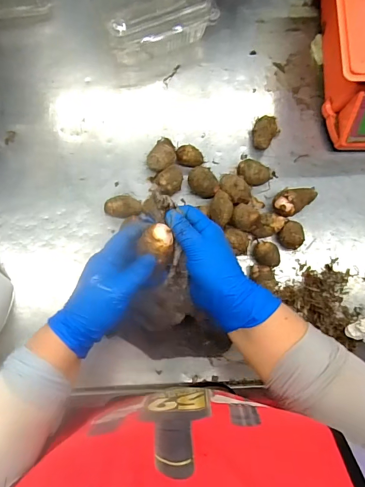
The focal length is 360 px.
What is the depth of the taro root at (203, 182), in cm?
54.7
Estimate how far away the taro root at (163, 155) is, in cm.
55.1
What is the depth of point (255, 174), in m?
0.537
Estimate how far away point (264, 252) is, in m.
0.525
